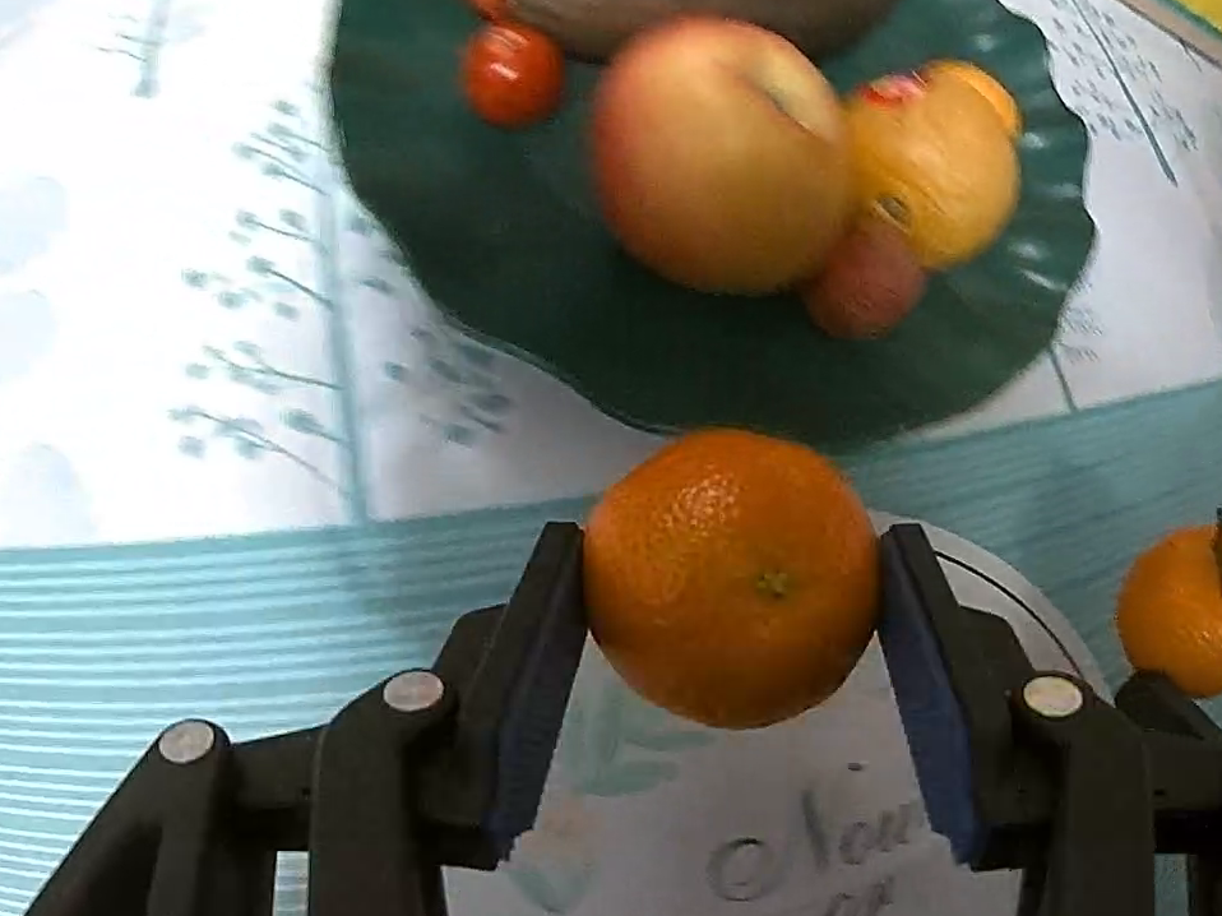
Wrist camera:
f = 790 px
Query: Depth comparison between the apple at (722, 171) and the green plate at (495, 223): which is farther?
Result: green plate
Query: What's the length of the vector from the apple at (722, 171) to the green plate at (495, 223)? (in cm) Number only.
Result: 6.4
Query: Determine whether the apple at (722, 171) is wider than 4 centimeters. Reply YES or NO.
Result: YES
